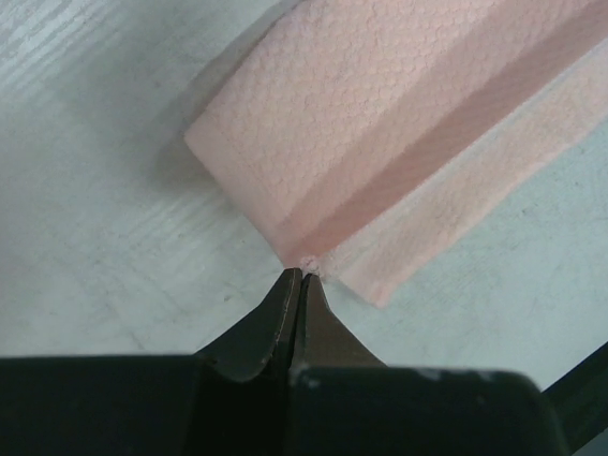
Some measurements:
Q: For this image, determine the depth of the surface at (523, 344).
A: 301 mm
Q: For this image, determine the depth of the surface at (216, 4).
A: 150 mm
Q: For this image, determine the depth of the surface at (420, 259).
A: 228 mm
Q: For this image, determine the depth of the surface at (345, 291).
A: 227 mm
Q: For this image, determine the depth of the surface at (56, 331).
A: 189 mm
